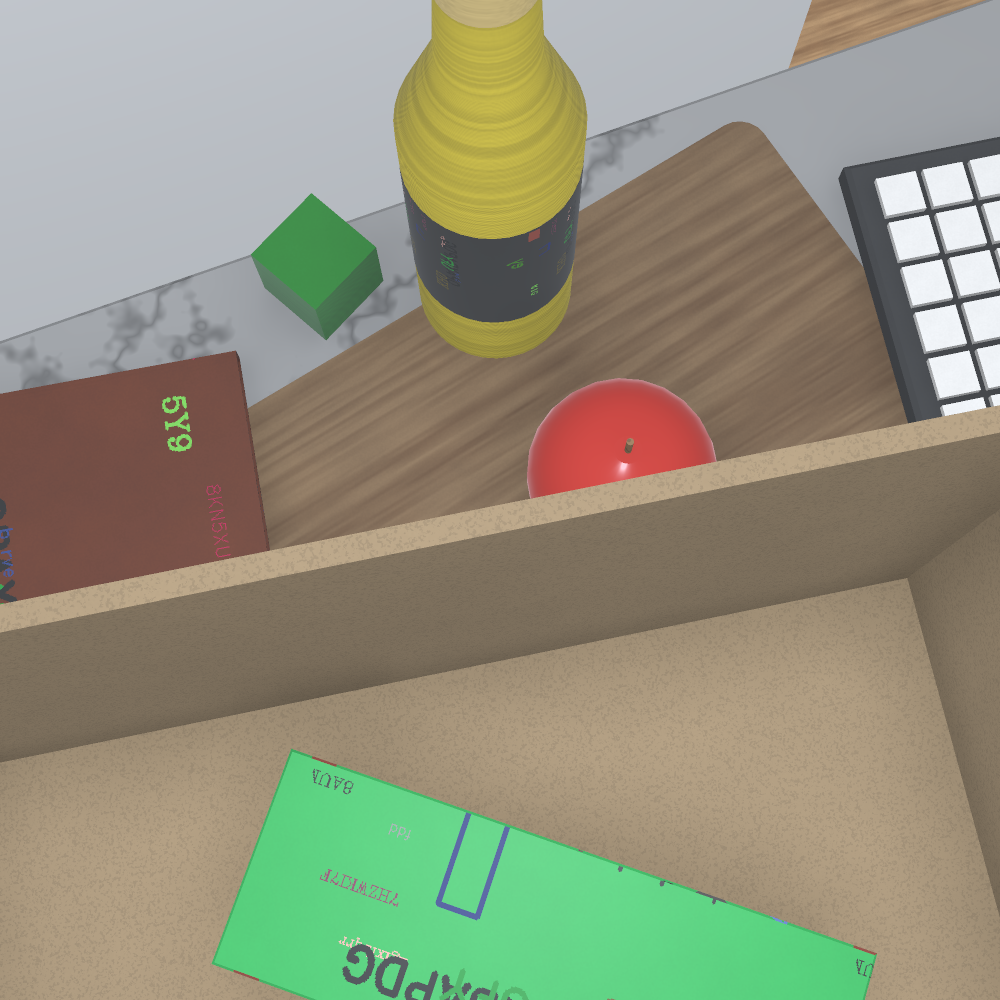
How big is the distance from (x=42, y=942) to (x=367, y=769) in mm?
130

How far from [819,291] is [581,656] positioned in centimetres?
17.5

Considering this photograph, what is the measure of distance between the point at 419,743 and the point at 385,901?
92mm

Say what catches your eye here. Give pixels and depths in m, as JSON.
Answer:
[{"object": "cube", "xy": [318, 266], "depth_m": 0.567}]

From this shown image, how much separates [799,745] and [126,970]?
0.836 ft

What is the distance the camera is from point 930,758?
55.1 centimetres

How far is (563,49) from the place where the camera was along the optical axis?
109.4cm

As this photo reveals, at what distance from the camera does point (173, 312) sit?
0.598 metres

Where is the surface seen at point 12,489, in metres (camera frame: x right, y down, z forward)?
(-0.185, -0.004, 0.571)

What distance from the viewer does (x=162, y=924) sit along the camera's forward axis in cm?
53.9

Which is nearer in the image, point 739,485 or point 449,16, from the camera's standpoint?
point 739,485

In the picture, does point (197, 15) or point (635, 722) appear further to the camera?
point (197, 15)

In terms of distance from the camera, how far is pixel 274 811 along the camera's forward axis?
0.476 m

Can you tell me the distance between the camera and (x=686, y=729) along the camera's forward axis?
554 mm

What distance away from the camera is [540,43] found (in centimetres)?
41.4

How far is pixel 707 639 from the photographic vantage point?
562mm

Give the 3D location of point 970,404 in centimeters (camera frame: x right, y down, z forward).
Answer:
(17.7, -3.6, 56.9)

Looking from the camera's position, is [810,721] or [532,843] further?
[810,721]
